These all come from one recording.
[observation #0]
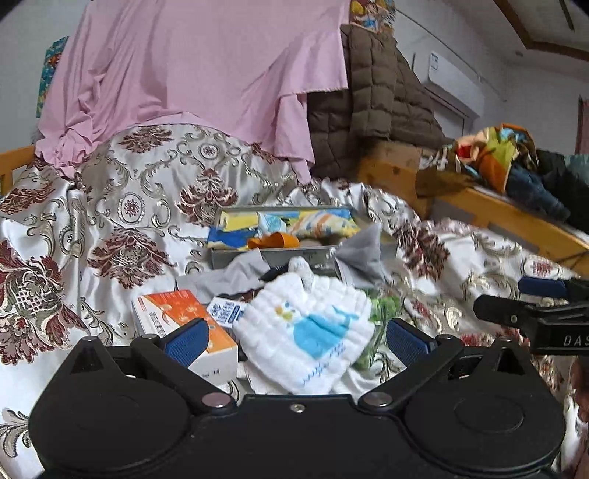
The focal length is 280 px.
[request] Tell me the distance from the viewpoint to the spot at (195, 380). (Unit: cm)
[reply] 6.7
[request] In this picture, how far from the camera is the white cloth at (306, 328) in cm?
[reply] 26.1
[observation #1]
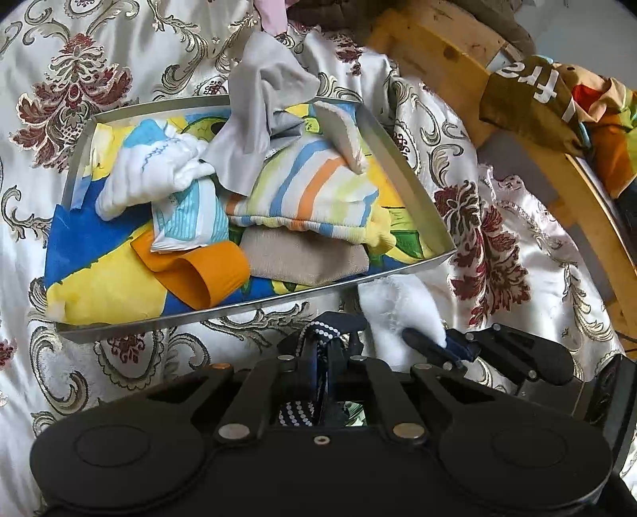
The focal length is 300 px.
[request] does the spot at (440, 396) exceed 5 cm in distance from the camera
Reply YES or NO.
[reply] YES
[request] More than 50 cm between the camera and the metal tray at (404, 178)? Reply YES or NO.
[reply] NO
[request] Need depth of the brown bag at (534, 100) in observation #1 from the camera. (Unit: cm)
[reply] 28.8
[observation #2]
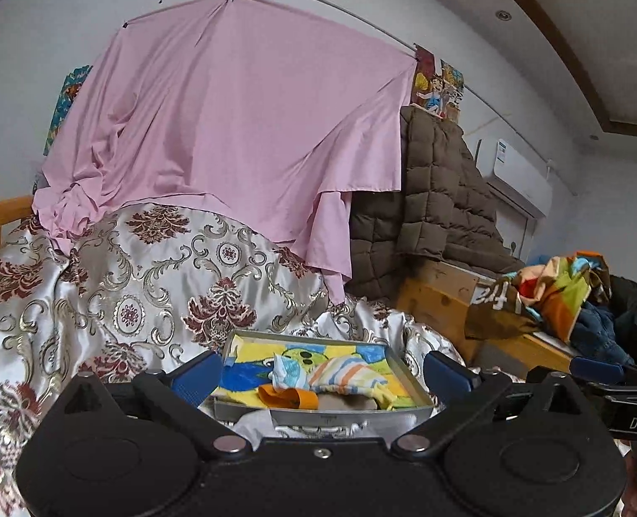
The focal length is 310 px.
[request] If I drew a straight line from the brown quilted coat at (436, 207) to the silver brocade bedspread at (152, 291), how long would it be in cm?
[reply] 73.7
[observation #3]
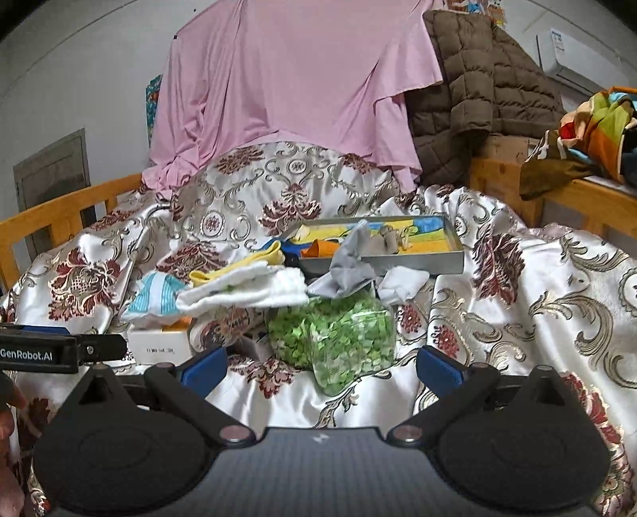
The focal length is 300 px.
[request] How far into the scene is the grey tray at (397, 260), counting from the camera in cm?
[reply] 44.1
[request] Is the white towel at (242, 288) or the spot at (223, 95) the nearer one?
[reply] white towel at (242, 288)
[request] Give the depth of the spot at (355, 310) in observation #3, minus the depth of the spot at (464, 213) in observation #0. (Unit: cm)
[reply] -28.5
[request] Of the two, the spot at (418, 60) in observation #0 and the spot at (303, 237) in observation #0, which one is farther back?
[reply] spot at (418, 60) in observation #0
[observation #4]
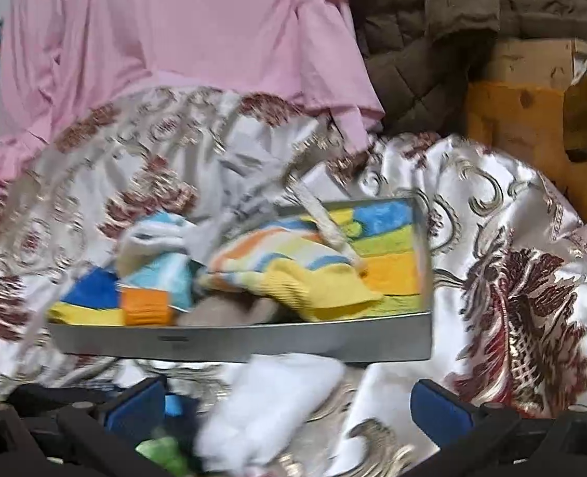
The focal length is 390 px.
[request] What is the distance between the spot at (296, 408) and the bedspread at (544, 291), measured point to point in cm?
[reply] 16.3
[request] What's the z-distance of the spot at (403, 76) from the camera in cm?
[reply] 60.8
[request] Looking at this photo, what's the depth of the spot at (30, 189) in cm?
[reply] 56.5
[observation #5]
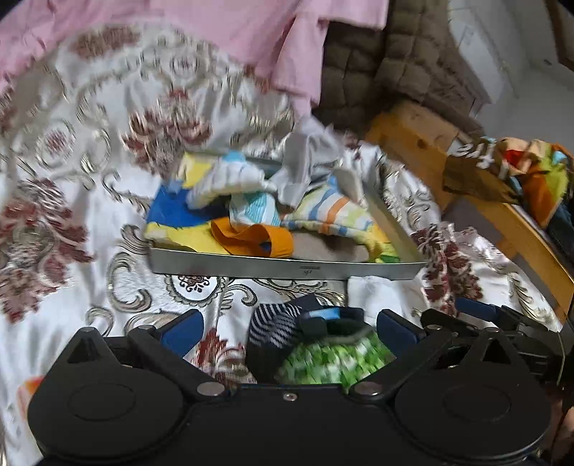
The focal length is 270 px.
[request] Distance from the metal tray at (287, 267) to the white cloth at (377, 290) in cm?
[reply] 10.7
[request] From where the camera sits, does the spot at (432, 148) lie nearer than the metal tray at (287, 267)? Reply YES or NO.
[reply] NO
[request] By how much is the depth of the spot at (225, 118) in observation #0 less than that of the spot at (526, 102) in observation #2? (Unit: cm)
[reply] 70.9
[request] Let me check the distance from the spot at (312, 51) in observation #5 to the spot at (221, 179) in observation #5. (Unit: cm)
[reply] 53.2
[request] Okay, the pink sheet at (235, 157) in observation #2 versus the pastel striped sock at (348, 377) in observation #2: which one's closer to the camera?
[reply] pastel striped sock
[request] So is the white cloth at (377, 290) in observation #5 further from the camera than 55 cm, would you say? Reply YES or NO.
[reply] NO
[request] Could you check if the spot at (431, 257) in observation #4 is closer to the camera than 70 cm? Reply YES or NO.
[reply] YES
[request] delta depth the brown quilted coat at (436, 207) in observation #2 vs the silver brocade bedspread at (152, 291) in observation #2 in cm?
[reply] 25.1
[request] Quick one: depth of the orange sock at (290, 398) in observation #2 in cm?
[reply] 43.2
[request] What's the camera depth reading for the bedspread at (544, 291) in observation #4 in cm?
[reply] 19.5
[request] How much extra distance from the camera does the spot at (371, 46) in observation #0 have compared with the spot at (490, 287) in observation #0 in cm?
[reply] 37.6
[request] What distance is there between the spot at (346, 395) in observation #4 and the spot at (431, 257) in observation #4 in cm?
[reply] 12.5
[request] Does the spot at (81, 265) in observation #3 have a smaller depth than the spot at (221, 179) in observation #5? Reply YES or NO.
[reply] NO
